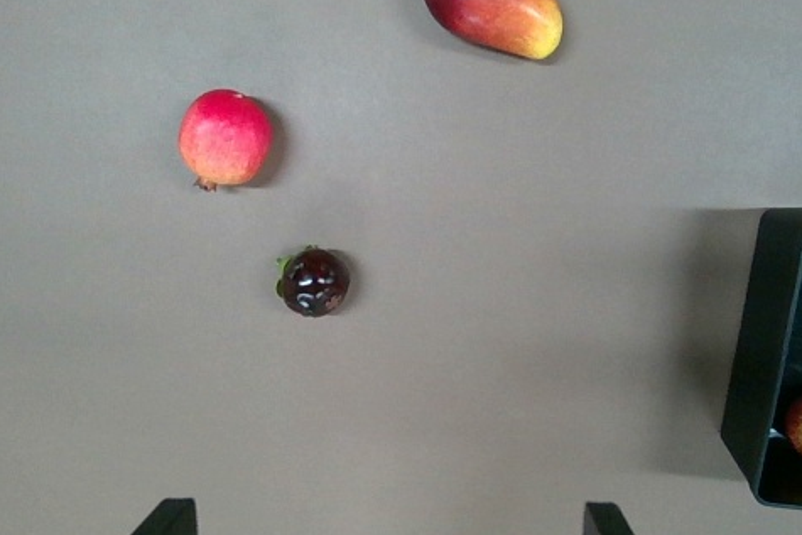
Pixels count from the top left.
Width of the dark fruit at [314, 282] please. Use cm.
6.0 cm
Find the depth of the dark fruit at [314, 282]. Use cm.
56.1 cm
